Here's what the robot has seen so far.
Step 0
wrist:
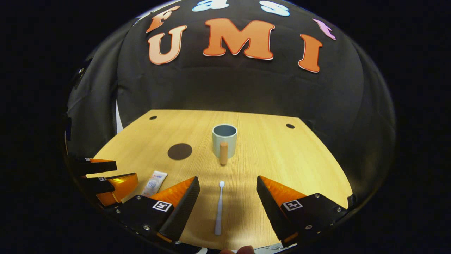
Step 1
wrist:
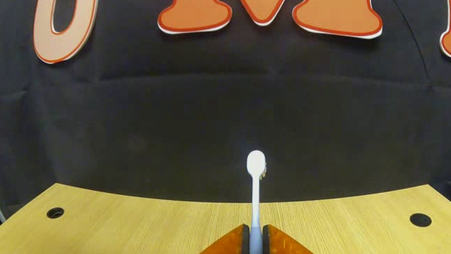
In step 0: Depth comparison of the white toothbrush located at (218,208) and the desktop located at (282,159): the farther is the desktop.
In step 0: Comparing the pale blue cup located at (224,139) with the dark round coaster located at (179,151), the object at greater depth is the dark round coaster.
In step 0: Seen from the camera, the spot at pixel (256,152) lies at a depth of 385 mm.
